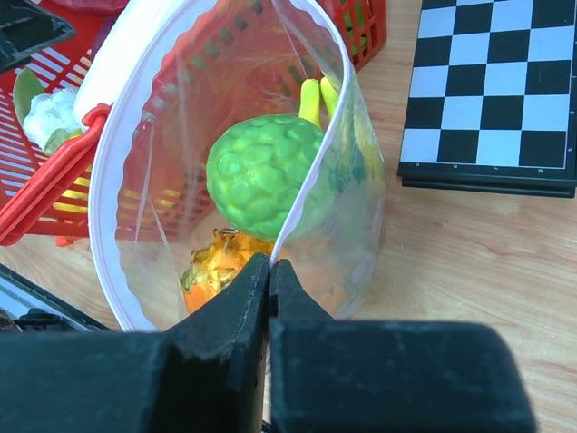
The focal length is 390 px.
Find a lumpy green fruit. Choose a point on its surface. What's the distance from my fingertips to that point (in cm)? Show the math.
Where the fingertips would meet: pixel (270, 263), depth ≈ 14.9 cm
Lumpy green fruit: pixel (265, 150), depth ≈ 19.2 cm
Ahead = object depth - fingertip depth = 19.2 - 14.9 = 4.3 cm
Right of the fingertips ≈ -0.4 cm
Down from the fingertips ≈ -5.0 cm
Distance = sqrt(ahead^2 + right^2 + down^2) = sqrt(4.3^2 + (-0.4)^2 + (-5.0)^2) = 6.6 cm
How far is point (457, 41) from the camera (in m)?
0.403
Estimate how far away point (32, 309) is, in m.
0.596
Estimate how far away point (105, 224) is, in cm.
17.6
